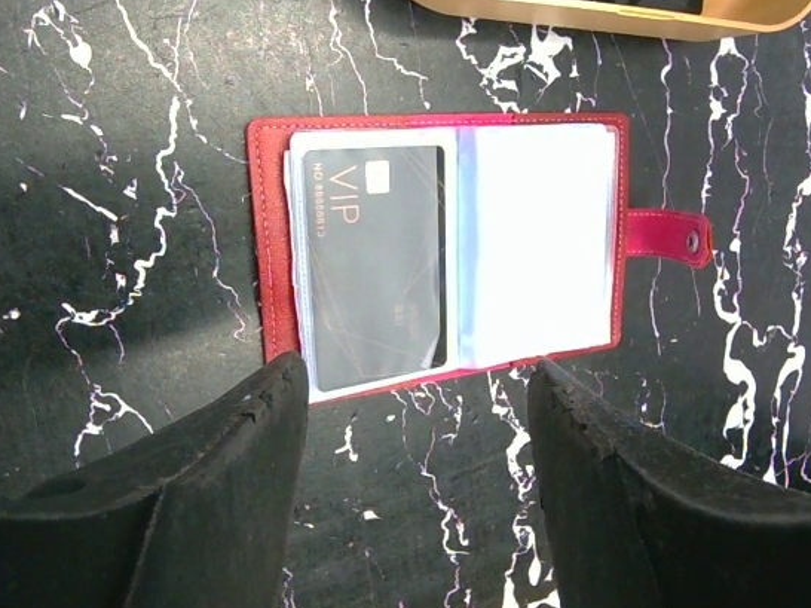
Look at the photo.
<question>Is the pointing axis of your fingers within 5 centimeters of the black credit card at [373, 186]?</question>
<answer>yes</answer>
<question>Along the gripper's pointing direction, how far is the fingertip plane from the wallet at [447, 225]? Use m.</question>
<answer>It's 0.091 meters.</answer>
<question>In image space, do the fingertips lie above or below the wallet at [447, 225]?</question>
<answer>The fingertips appear below the wallet at [447, 225] in the photo.</answer>
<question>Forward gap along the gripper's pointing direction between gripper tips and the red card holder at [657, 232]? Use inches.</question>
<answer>The red card holder at [657, 232]: 4.5 inches.</answer>
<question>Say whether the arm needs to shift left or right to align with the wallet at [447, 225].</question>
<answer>I'd say right.</answer>
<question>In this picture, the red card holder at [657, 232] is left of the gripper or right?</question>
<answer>Right, as far as I can tell.</answer>
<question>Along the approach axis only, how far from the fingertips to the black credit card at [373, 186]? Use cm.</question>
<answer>8.9 centimeters from the fingertips.</answer>
